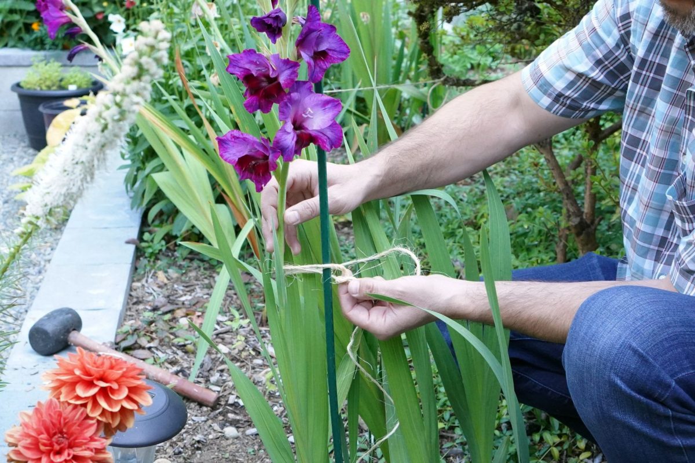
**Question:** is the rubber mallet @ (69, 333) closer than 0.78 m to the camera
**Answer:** Nope.

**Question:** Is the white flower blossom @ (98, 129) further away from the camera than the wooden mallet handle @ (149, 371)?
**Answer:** Nope.

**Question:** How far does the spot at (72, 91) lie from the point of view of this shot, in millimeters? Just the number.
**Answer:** 2930

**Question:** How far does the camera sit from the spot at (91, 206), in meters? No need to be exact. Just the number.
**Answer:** 2.36

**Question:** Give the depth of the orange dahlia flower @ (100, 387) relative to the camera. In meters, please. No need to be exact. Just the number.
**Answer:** 1.03

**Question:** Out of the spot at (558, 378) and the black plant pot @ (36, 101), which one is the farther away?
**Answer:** black plant pot @ (36, 101)

